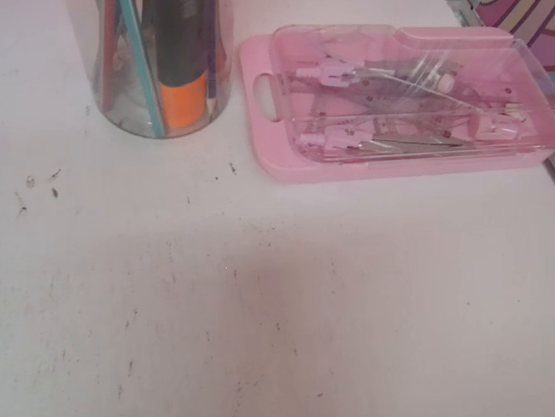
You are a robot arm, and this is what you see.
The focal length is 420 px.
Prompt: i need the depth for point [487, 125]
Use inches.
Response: About 11.0 in from the camera.

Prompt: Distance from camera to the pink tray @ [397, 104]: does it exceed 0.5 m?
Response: nope

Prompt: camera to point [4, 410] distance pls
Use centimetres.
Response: Estimated at 17.2 cm.

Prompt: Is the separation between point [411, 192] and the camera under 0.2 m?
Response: nope

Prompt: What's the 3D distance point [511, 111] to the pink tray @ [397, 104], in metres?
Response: Approximately 0.077 m.

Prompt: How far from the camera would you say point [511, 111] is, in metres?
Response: It's about 0.284 m away.

